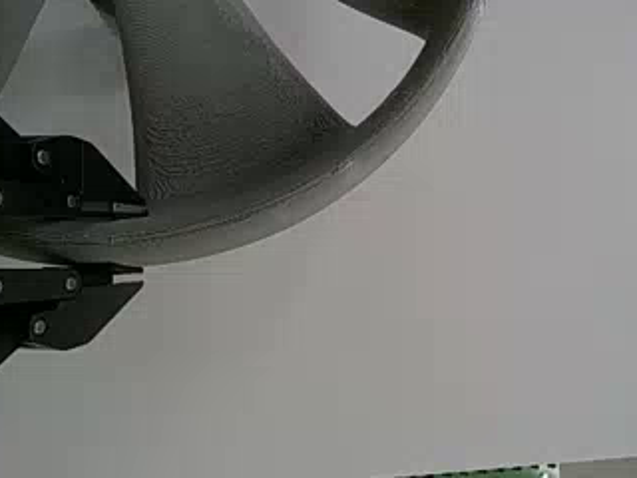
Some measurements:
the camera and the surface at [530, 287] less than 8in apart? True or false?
false
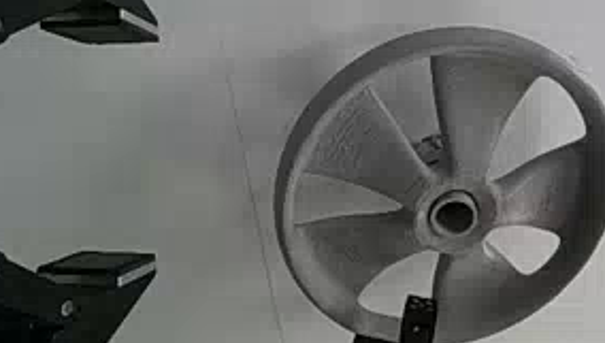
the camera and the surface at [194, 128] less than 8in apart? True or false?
false
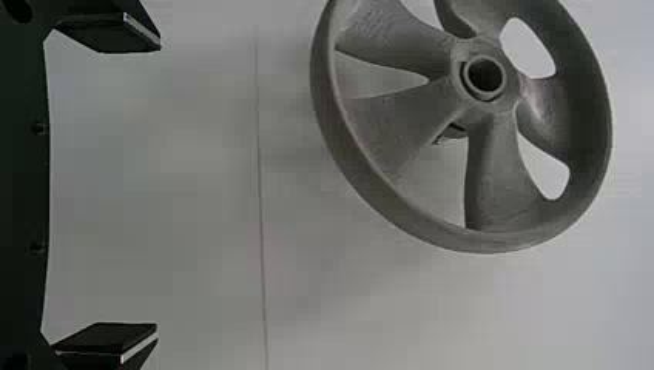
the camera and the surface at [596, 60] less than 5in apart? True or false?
false
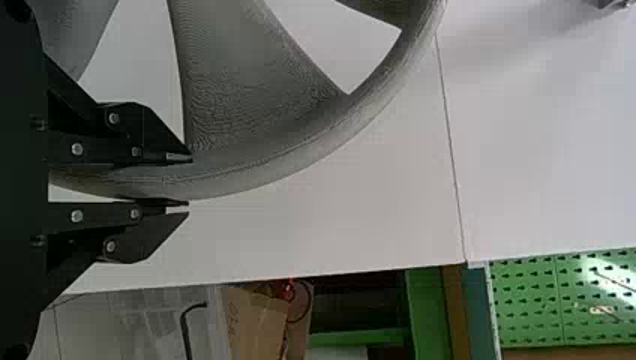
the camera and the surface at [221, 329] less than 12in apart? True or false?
false
